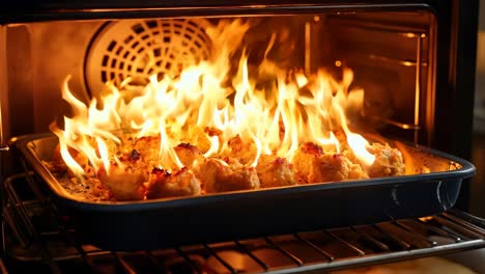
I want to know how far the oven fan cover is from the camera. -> 1.49 m, roughly.
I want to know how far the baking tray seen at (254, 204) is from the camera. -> 1.18 m, roughly.
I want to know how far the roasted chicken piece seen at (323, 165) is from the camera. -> 1.29 m, roughly.
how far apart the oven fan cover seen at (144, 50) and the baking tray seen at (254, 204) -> 0.38 m or so.
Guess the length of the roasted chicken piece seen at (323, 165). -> Best guess, 0.08 m.
